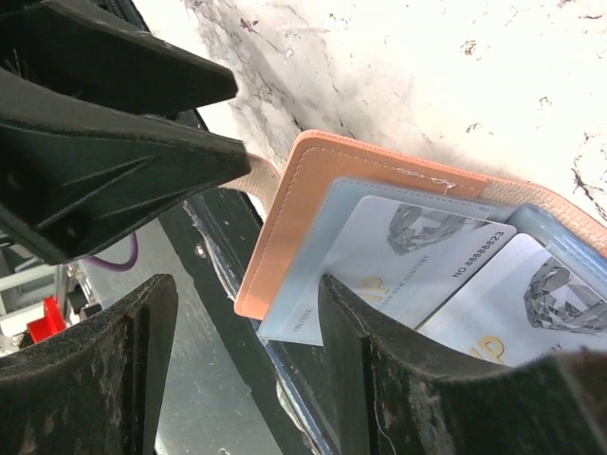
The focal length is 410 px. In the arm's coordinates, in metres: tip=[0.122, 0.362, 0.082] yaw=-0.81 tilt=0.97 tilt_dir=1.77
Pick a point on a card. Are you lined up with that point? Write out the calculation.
Card: at (524, 313)
Spot straight below the gripper: (270, 271)
Offset right in the image ≈ 0.071 m
Offset up in the image ≈ -0.002 m
Image right, in the arm's axes = (cos(yaw), sin(yaw)) = (cos(-0.81), sin(-0.81)) = (0.689, -0.724)
Image up, in the arm's axes = (-sin(yaw), cos(yaw)) = (0.724, 0.689)
Move = offset right × image right + offset up × image up = 0.071 × (0.689, -0.724) + (-0.002) × (0.724, 0.689) = (0.047, -0.053) m
Goal = tip + move = (0.122, 0.362) + (0.047, -0.053) = (0.169, 0.309) m
Length of the move = √(0.047² + (-0.053)²) = 0.071 m
Lined up (within 0.02 m)? 0.071 ≥ 0.02, so no
